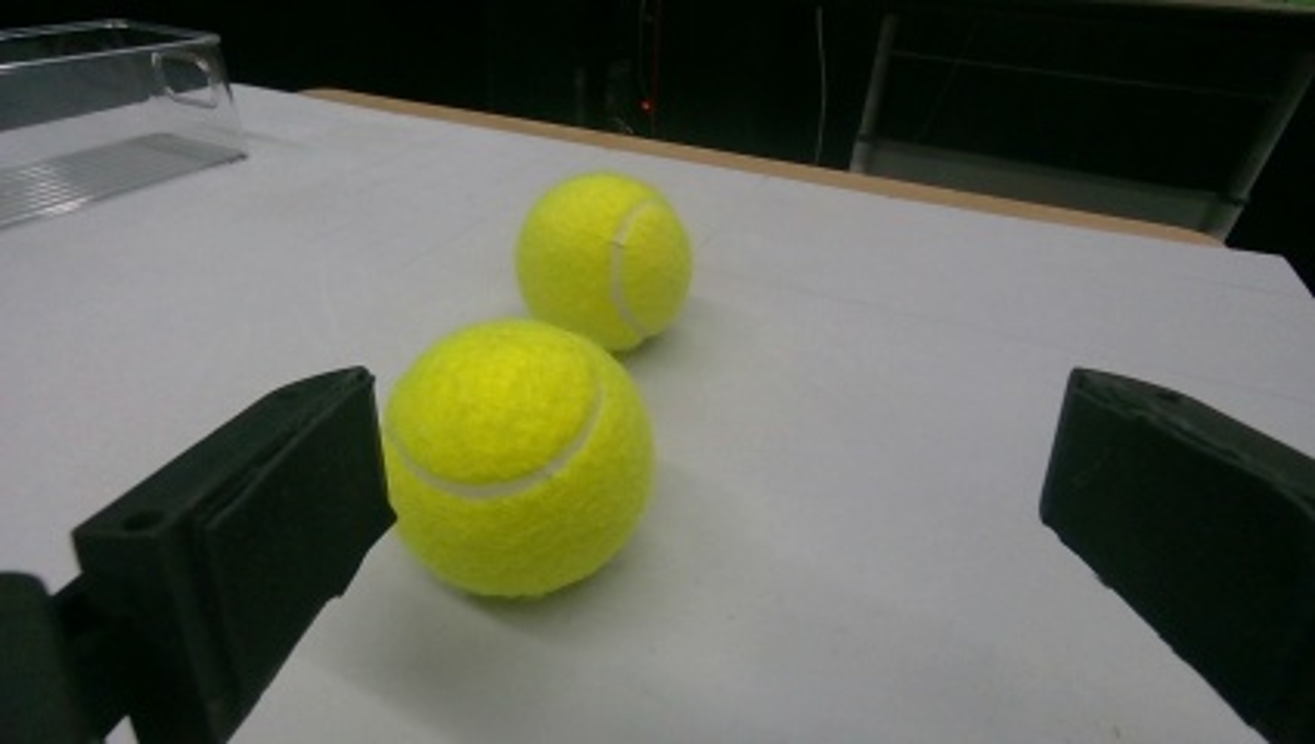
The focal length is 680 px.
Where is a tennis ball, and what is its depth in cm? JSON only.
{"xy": [519, 435], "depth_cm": 13.5}
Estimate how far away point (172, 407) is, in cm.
22.9
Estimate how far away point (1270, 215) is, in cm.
124.8
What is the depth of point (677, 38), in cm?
165.7
